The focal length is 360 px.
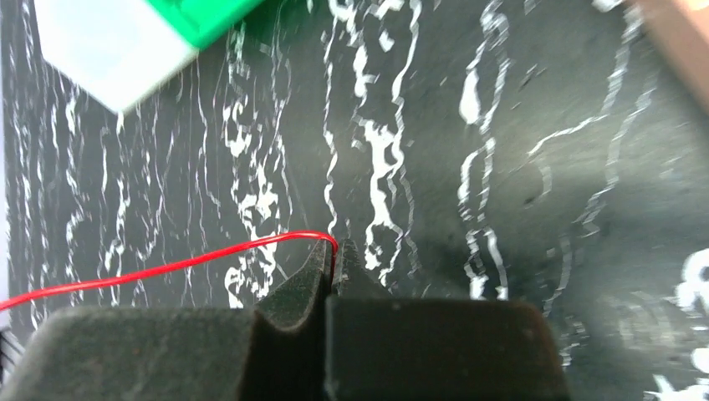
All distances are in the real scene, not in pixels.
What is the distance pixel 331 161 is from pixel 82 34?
0.260m

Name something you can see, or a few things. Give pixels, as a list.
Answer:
- cable (167, 268)

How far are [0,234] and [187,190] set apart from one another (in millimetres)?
543

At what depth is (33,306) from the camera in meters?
0.548

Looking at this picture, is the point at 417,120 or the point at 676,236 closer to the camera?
the point at 676,236

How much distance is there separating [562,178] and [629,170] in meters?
0.026

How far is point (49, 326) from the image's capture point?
3.3 centimetres

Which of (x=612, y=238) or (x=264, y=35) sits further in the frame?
(x=264, y=35)

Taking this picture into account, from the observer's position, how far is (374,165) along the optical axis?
0.727 ft

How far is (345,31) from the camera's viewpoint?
0.751 ft

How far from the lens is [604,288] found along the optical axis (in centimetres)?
16.1

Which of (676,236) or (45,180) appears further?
(45,180)

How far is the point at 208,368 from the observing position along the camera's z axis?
3.1 cm

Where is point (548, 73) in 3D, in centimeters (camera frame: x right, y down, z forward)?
(9.1, -6.2, 17.0)

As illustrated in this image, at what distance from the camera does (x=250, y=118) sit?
0.278 metres

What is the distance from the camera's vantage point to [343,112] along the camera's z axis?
233 mm

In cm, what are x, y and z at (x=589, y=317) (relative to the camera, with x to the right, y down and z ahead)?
(10.8, 5.2, 16.5)

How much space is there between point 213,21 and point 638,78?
246 mm
